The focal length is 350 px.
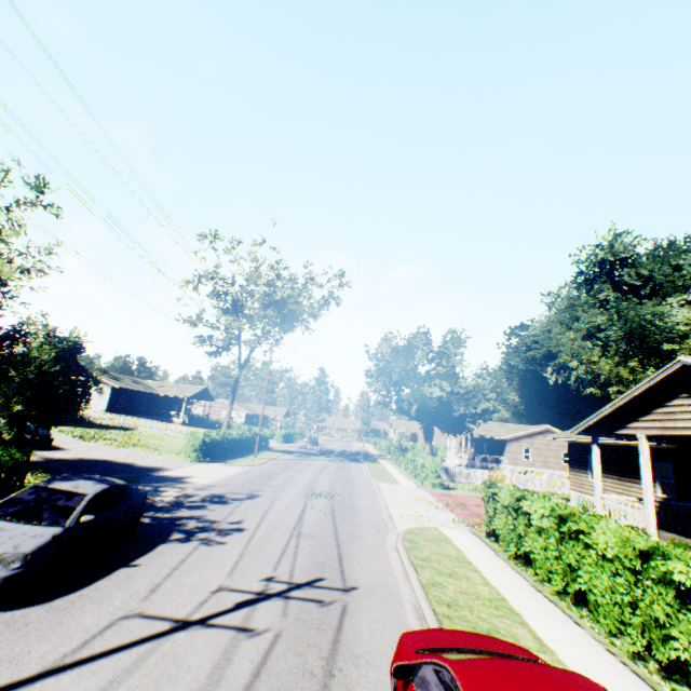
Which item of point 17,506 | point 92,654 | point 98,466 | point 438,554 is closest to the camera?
point 92,654

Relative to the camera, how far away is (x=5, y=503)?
7.21 meters

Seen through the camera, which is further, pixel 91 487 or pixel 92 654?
pixel 91 487

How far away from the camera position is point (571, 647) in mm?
6391

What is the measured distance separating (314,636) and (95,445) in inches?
964

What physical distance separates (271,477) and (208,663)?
17.4 meters

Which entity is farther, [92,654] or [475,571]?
[475,571]

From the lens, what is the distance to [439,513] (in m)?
16.8

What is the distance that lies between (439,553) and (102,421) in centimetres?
4140

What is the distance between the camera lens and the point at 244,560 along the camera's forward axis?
29.1ft

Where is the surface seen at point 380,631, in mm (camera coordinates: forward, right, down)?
(6438, 654, 5321)

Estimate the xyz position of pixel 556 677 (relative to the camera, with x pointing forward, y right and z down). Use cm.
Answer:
(309, 189, 297)

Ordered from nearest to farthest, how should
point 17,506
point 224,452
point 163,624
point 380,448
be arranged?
point 163,624, point 17,506, point 224,452, point 380,448

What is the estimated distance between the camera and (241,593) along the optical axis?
7.24 m

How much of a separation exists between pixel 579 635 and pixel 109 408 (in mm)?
50651

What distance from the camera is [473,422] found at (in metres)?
31.5

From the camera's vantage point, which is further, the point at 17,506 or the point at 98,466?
the point at 98,466

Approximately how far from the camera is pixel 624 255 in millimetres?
51094

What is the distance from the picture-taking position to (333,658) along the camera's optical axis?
554 cm

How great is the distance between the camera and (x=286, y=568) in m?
8.70

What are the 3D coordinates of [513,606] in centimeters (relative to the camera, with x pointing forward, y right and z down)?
(777, 378, 587)

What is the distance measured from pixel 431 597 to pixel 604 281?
2516 inches

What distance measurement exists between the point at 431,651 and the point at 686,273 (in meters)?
66.5
